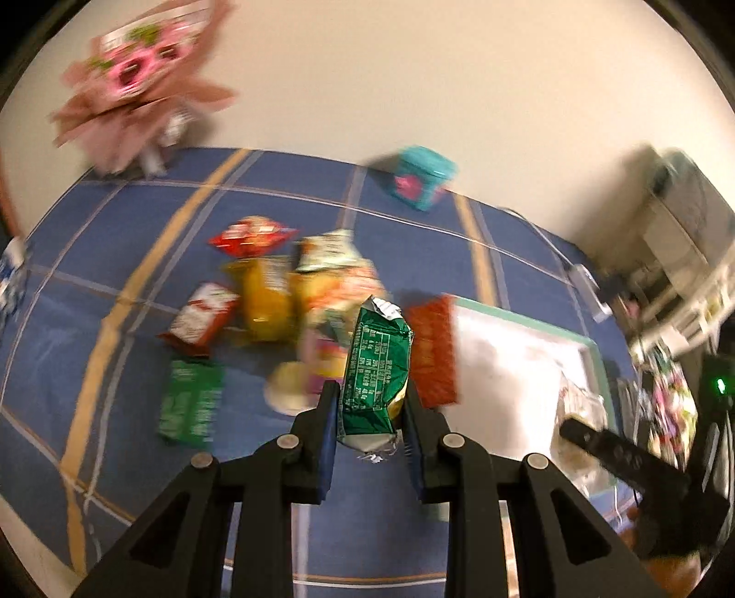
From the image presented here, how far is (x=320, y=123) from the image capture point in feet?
1.380

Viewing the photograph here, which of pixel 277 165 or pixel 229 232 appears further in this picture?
pixel 277 165

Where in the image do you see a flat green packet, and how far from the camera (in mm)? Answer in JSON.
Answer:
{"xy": [190, 402], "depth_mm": 184}

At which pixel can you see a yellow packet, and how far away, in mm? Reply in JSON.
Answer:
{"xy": [266, 299], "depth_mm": 230}

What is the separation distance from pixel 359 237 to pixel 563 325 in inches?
13.83

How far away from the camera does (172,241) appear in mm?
289

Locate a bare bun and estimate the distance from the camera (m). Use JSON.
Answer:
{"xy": [289, 391], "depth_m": 0.210}

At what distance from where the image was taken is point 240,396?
222mm

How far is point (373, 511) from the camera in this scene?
194 millimetres

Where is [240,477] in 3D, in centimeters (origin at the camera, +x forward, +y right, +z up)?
(6.4, -3.5, -4.5)

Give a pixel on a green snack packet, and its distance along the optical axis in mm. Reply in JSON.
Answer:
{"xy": [374, 372], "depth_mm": 103}

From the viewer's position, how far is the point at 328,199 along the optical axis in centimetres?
39.3

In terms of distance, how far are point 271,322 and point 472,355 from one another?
0.216 metres

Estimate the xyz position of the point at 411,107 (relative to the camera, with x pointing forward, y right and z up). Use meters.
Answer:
(0.388, 0.078, 0.362)

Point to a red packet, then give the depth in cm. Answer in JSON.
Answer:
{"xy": [432, 354], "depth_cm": 25.4}

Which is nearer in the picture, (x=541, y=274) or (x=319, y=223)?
(x=319, y=223)

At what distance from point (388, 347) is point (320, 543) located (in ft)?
0.600

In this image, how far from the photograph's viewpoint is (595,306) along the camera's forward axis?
42.1cm

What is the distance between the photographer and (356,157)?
1.553 feet

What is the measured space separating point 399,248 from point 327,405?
0.998 feet

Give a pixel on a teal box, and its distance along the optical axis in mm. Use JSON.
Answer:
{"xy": [420, 177], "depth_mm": 391}

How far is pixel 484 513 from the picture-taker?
4.7cm

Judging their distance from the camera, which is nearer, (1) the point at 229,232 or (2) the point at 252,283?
(2) the point at 252,283
